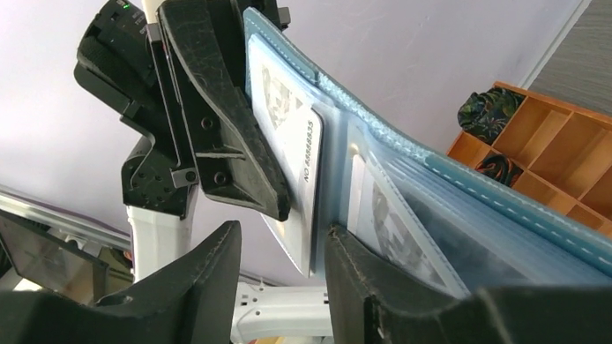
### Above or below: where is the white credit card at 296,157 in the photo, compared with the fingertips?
Above.

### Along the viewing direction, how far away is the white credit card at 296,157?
5.3 inches.

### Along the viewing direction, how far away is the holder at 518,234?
3.5 inches.

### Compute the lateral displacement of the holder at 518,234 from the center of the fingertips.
2.3 inches to the right.

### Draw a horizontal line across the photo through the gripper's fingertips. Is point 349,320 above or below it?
Below.

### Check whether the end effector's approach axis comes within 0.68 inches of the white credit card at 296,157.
No.

